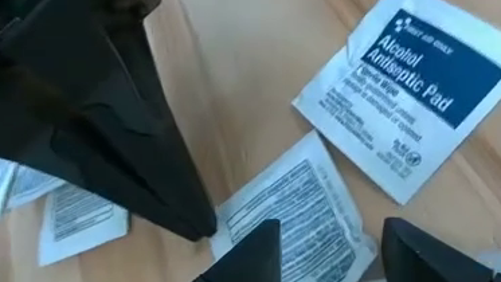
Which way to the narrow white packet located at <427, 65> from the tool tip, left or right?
Right, no doubt.
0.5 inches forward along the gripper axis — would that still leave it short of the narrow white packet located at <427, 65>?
Yes.
